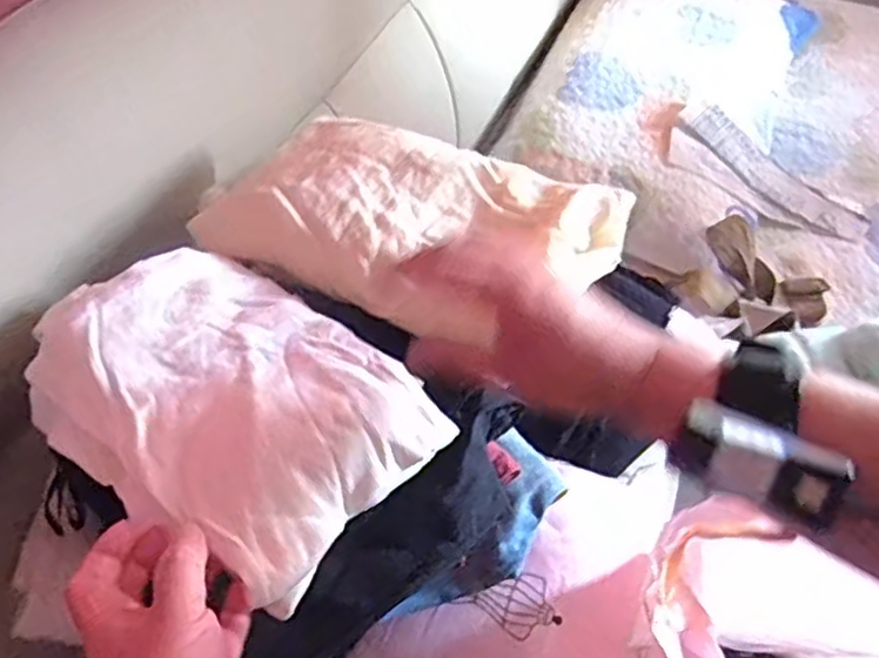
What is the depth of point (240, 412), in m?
0.44
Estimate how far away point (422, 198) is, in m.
0.54
